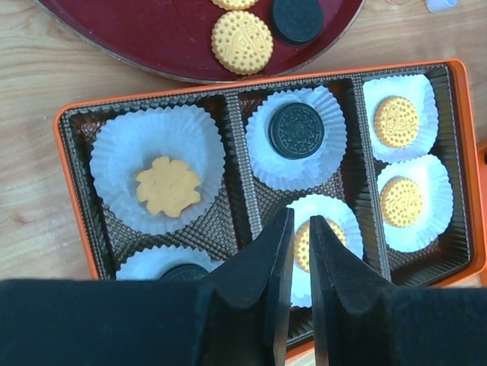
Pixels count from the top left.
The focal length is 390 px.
1. Were the golden cookie seen at (170,182) and the tan cookie seen at (396,116) swapped, would the camera then see the golden cookie seen at (170,182) to the right or left of the tan cookie seen at (396,116)?
Right
2. If a robot wrongly reported which side of the golden cookie seen at (170,182) the tan cookie seen at (396,116) is on, what did it report, left or right?
Left
